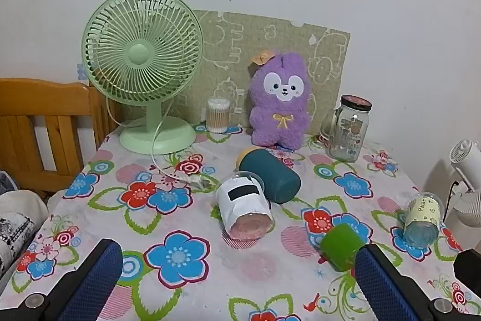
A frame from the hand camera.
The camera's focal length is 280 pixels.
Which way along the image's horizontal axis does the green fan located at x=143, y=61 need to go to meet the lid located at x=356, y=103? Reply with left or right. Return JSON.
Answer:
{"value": "right"}
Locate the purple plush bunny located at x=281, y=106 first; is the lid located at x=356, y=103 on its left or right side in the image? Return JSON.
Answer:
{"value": "right"}
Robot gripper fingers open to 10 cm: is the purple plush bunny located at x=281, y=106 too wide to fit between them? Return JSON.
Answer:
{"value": true}
